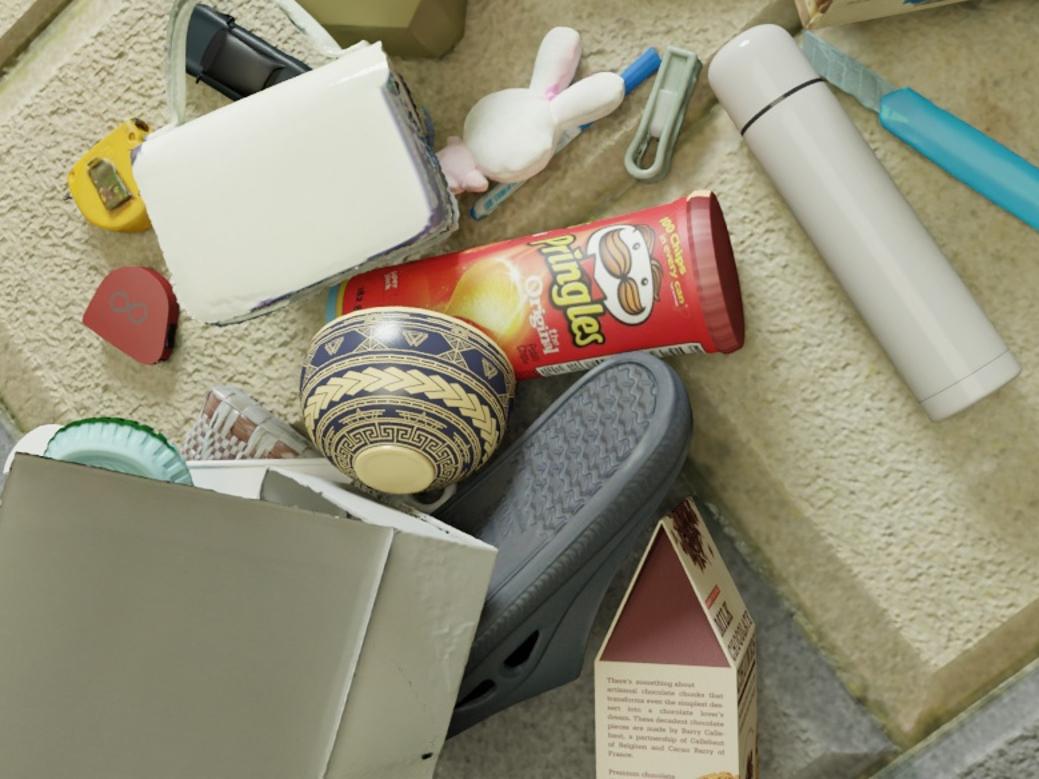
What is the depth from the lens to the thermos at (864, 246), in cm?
63.8
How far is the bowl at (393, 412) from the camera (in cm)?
62.8
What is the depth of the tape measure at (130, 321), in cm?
77.0
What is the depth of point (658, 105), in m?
0.669
